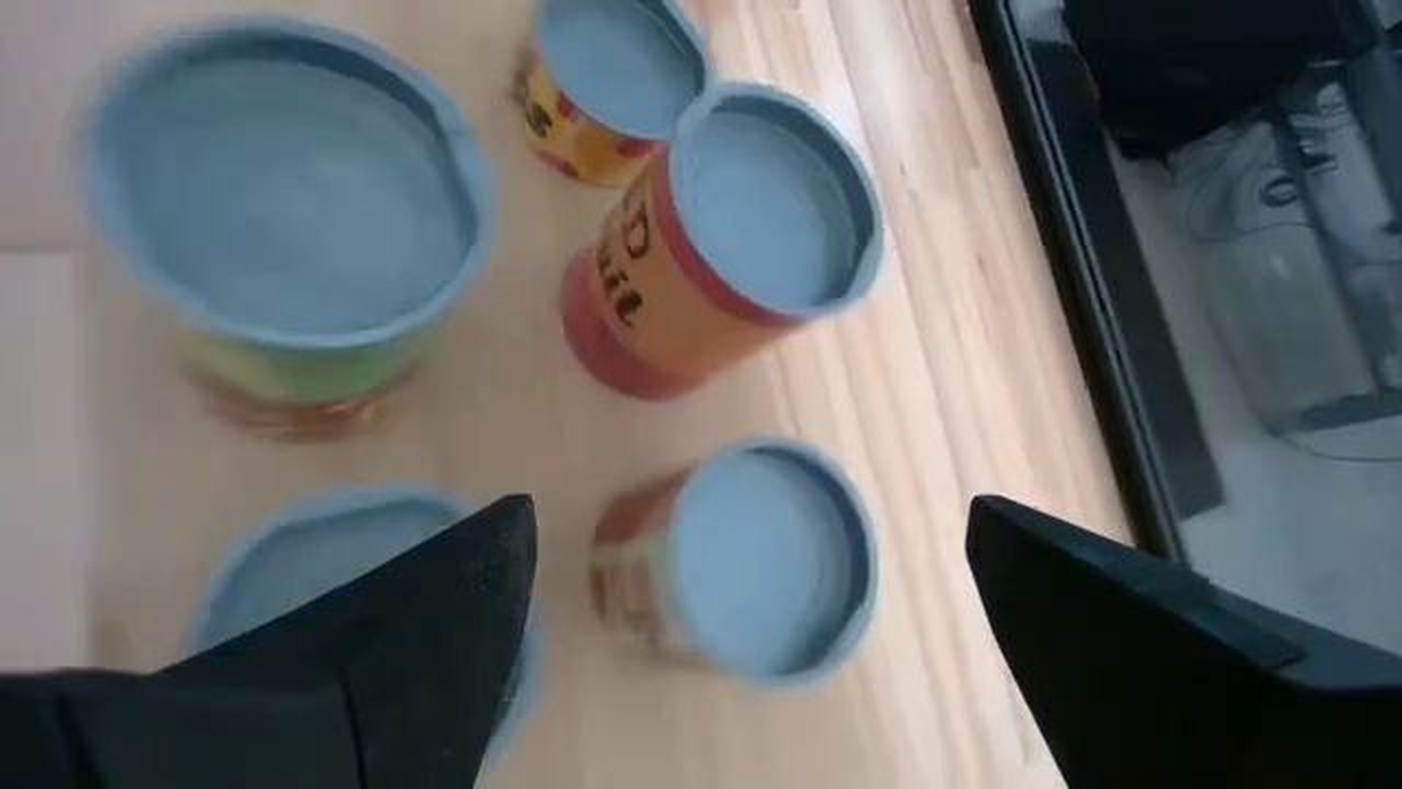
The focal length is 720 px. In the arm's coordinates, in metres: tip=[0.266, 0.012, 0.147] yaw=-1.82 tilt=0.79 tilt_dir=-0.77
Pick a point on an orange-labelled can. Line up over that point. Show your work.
Orange-labelled can: pixel (745, 559)
Spot straight below the gripper: (515, 577)
Gap right in the picture ≈ 0.036 m
Gap up in the picture ≈ 0.000 m
Picture right, in the arm's axes = (cos(yaw), sin(yaw)) = (cos(-1.82), sin(-1.82)) = (-0.247, -0.969)
Picture up, in the arm's axes = (-sin(yaw), cos(yaw)) = (0.969, -0.247)
Move = gap right · picture right + gap up · picture up = 0.036 · (-0.247, -0.969) + 0.000 · (0.969, -0.247) = (-0.009, -0.035) m
Goal = tip + move = (0.266, 0.012) + (-0.009, -0.035) = (0.257, -0.023) m
Length of the move = √((-0.009)² + (-0.035)²) = 0.036 m
Lined up already (within 0.02 m)? 0.036 ≥ 0.02, so no
